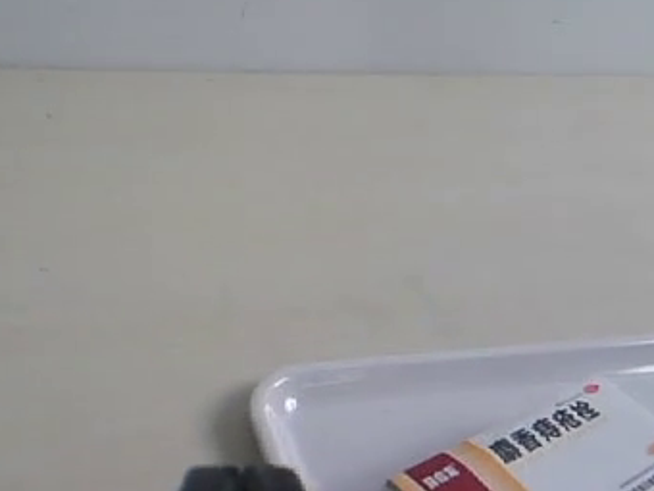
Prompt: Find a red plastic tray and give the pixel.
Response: not visible

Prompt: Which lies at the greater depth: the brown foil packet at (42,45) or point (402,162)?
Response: no brown foil packet in this image

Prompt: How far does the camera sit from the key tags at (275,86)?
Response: not in the image

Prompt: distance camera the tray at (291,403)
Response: approx. 399 millimetres

